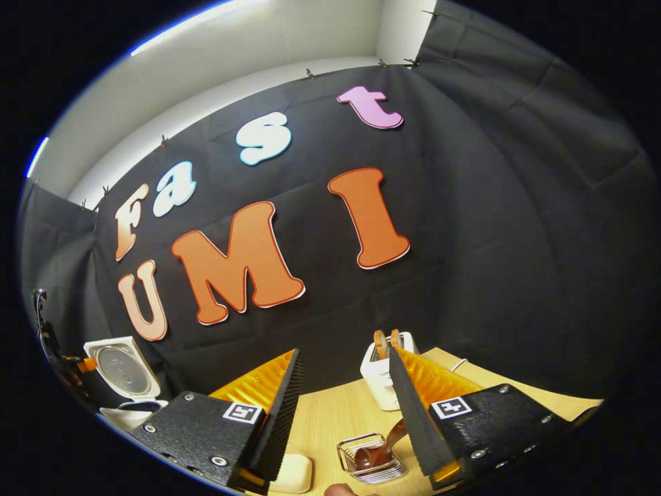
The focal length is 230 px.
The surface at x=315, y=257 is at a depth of 0.410 m.
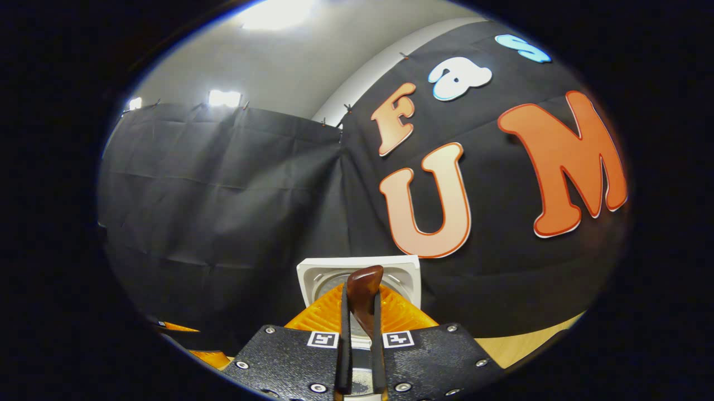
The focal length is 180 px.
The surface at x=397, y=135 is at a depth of 0.499 m.
